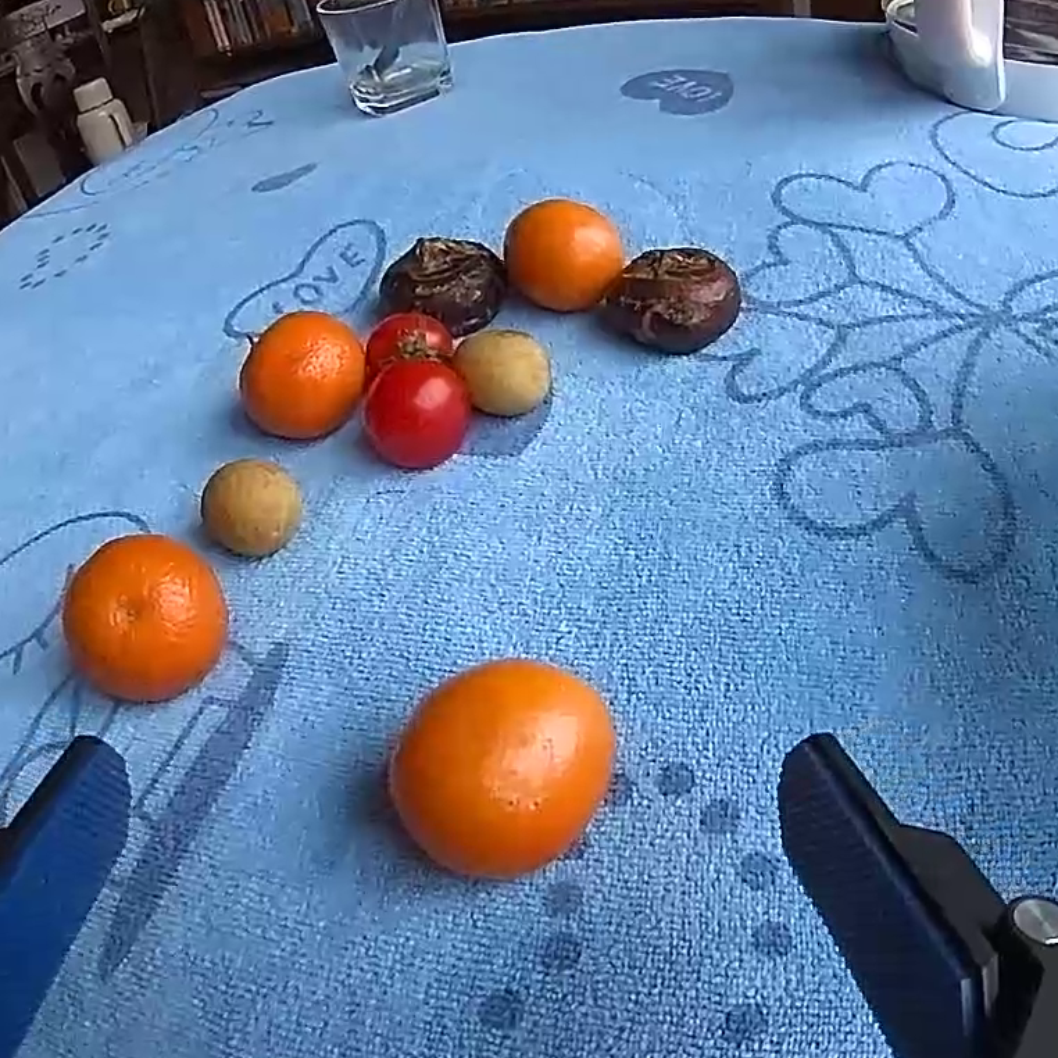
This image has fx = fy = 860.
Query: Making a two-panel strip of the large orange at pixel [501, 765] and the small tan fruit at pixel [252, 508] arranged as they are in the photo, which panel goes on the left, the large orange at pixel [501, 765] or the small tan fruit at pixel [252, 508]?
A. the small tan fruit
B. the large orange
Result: A
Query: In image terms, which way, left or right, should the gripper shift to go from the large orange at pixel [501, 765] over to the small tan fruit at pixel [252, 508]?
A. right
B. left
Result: B
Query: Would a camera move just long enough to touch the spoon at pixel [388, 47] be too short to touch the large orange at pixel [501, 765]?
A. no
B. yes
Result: A
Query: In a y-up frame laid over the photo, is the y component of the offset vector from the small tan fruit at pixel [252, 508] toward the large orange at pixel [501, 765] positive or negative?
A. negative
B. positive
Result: A
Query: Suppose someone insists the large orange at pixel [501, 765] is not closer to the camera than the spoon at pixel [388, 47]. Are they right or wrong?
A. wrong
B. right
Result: A
